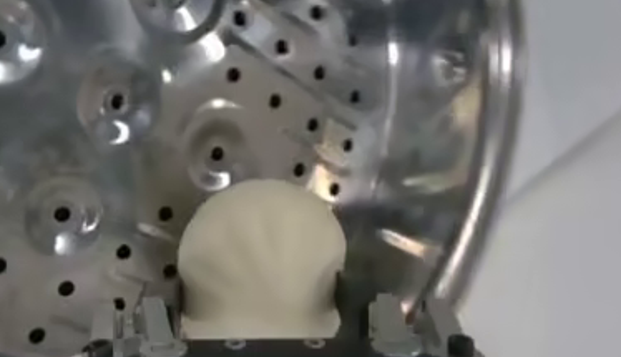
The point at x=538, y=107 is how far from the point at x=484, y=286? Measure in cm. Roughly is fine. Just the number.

20

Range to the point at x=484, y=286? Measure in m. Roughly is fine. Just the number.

0.51

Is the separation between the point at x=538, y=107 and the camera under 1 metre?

yep

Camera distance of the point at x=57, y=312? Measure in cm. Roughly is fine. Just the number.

22

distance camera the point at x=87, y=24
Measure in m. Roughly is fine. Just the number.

0.20

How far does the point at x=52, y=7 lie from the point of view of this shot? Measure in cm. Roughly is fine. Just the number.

20

